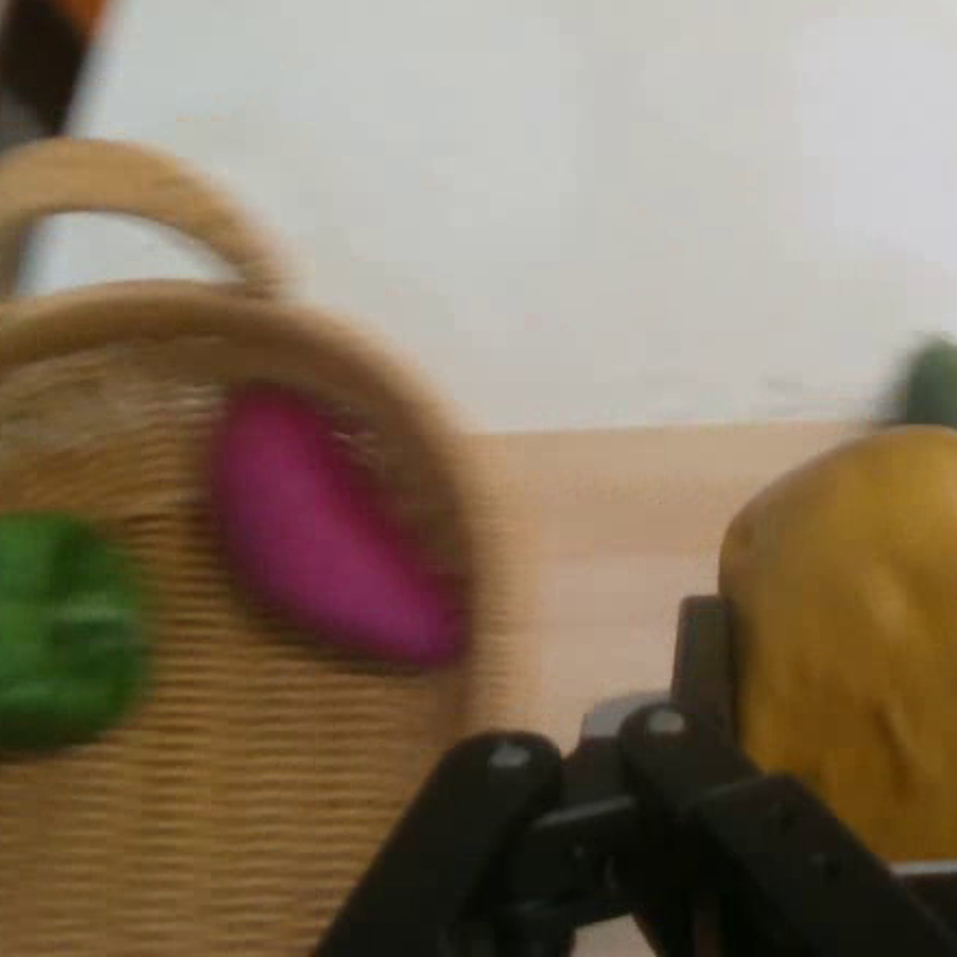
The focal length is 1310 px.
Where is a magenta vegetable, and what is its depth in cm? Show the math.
Pixel: (307, 531)
Endpoints: (223, 417), (412, 662)
Size in pixels = sqrt((412 - 223)^2 + (662 - 417)^2) = 309 px
Actual size ≈ 10.3 cm
Distance from the camera = focal length * actual size / size in pixels = 1310 * 10.3 / 309 = 43.7 cm
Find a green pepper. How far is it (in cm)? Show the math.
Pixel: (57, 629)
Endpoints: (57, 514), (57, 744)
Size in pixels = 744 - 514 = 230 px
Actual size ≈ 7.3 cm
Distance from the camera = focal length * actual size / size in pixels = 1310 * 7.3 / 230 = 41.6 cm
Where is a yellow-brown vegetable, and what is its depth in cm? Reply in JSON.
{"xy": [897, 577], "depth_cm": 16.2}
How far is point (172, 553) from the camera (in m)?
0.449
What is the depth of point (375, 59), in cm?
52.9
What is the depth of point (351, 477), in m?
0.429
